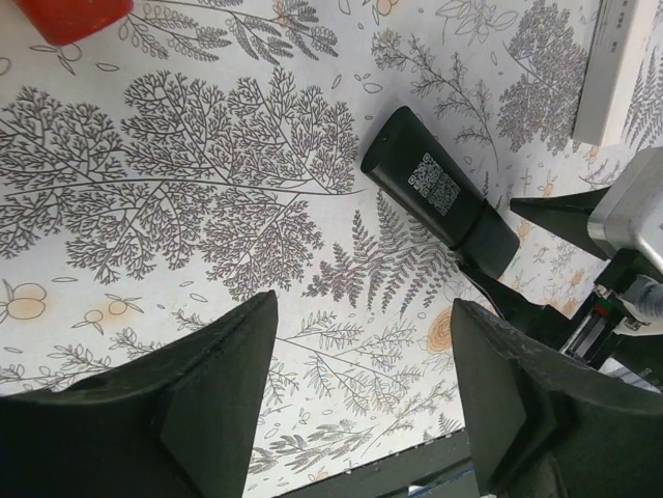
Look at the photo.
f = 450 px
Prompt: If I'm looking through this camera, how far away is the surface at (x=476, y=365), in m? Answer in JSON.
Response: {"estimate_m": 0.114}

Prompt: If you stretched a string from the surface at (x=117, y=376) straight to the surface at (x=24, y=44), how long would it be, in m? Answer in JSON.
Response: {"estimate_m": 0.119}

Prompt: Estimate the distance that separates the surface at (x=191, y=40) and the surface at (x=271, y=339). Measure in m. Answer in JSON.
Response: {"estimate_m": 0.112}

Prompt: Looking at this photo, is the surface at (x=178, y=256) or the surface at (x=271, y=339) farther from where the picture was taken? Answer in JSON.
Response: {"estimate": "surface at (x=178, y=256)"}

Prompt: How much distance separates the camera from the surface at (x=191, y=40), in m? Answer in JSON.
Response: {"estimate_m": 0.168}

Prompt: Determine the distance from the surface at (x=391, y=407) to the surface at (x=476, y=365). Measure in m. Answer in JSON.
Response: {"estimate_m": 0.232}

Prompt: camera to the surface at (x=117, y=376) distance pls
Measure in m. Answer in JSON.
Response: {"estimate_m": 0.086}

